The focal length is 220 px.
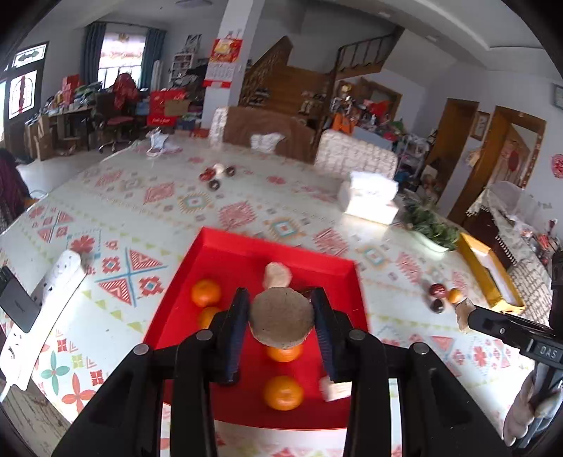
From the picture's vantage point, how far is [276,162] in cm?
68.4

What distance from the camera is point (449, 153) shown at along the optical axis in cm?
262.9

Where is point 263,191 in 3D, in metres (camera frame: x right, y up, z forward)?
(-0.042, 0.109, 0.505)

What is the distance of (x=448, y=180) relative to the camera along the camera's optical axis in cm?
257.3

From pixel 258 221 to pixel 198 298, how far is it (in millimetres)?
214

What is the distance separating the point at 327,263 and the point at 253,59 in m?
5.071

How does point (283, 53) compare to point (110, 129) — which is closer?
point (110, 129)

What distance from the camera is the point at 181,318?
217mm

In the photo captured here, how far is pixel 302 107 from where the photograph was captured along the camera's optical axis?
3.083 m

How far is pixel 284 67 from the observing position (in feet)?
11.536

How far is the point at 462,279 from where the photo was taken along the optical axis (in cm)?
42.1

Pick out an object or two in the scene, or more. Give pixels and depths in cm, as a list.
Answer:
- red tray [228,246]: 31.5 cm

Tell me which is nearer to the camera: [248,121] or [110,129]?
[248,121]

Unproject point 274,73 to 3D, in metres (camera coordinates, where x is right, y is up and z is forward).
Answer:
(-0.117, 3.283, 3.443)

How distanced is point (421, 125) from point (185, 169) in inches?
195.26

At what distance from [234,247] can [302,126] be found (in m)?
0.790

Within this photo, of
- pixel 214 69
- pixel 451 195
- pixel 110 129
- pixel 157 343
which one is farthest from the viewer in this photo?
pixel 451 195

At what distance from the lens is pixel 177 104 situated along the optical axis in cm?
206.1
